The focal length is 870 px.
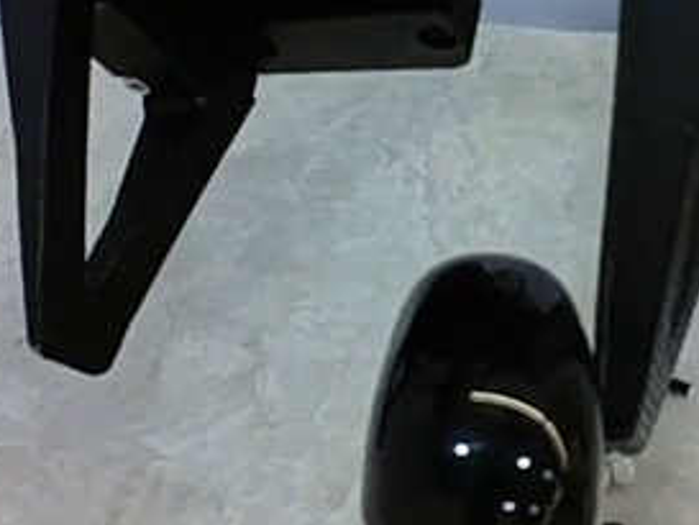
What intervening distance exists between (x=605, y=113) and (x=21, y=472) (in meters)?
0.463

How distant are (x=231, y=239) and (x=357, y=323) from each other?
0.371 ft

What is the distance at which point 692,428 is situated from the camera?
417mm

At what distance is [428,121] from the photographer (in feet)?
2.072

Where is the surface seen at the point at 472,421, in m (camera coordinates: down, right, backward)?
(0.014, 0.011, -0.077)

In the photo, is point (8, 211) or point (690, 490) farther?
point (8, 211)

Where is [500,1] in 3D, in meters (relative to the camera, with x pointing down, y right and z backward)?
(-0.232, 0.133, -0.743)

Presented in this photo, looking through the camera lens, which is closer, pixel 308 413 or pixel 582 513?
pixel 582 513

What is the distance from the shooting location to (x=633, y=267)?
0.092 m

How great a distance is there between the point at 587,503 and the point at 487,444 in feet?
0.035

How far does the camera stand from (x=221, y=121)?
17.6 cm

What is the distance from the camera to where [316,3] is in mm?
165

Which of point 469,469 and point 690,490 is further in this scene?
point 690,490

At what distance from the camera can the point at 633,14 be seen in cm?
9.0

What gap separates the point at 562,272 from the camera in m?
0.508

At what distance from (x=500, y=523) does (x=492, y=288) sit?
31 millimetres

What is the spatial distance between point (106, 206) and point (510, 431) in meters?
0.563

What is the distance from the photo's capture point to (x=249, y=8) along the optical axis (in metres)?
0.173

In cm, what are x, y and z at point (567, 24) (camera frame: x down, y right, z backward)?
(-21.2, 19.3, -74.0)

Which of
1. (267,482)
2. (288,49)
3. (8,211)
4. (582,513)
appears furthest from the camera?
(8,211)

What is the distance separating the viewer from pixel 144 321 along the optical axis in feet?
1.689

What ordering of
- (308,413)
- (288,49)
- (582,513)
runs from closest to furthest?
(582,513)
(288,49)
(308,413)

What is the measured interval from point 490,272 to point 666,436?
0.361 metres
